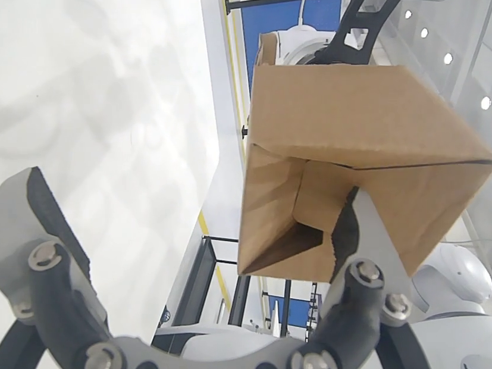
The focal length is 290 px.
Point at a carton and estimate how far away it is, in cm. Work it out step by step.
Location: (359, 135)
Opposite edges: (246, 153), (488, 177)
Size in pixels = √((488 − 246)² + (177 − 153)²) = 243 px
Physical size ≈ 8.4 cm
Depth = focal length × physical size / size in pixels = 290 × 8.4 / 243 = 10.0 cm
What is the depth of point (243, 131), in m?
3.74
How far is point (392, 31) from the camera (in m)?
6.35
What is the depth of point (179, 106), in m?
0.49
